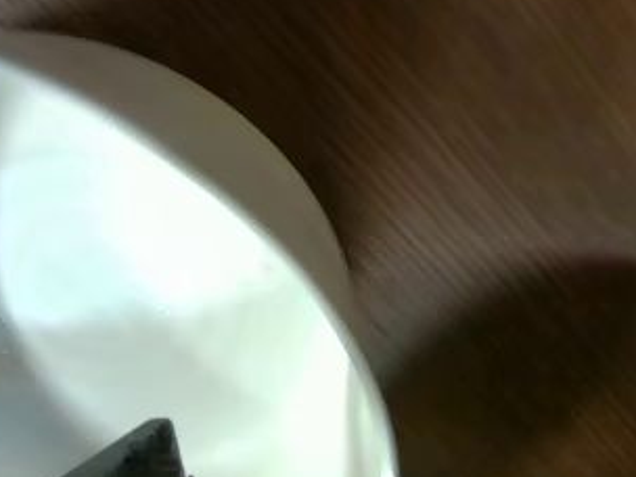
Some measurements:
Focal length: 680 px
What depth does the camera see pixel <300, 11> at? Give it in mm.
About 110 mm from the camera.

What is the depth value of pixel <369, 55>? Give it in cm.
Close to 11.1 cm.

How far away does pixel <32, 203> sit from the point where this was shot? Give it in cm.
That's 13.5 cm.

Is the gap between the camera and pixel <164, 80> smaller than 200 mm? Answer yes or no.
Yes.

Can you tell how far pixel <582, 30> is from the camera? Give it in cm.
That's 10.3 cm.

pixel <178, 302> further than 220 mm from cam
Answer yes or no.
No.

